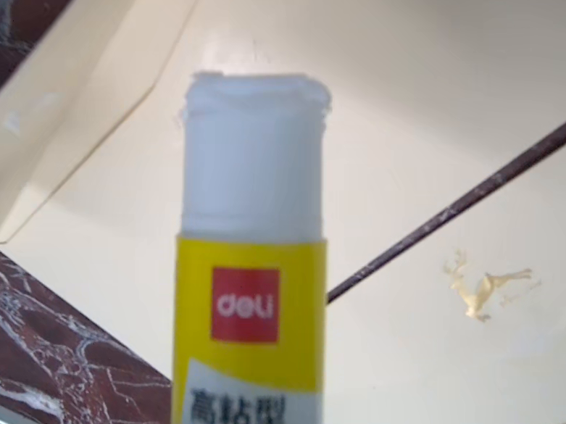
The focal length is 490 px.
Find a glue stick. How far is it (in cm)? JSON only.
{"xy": [248, 277], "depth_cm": 7.1}
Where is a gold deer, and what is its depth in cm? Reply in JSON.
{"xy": [456, 264], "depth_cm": 16.3}
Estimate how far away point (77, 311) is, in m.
0.22
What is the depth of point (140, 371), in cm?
23.4
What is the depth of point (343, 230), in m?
0.17
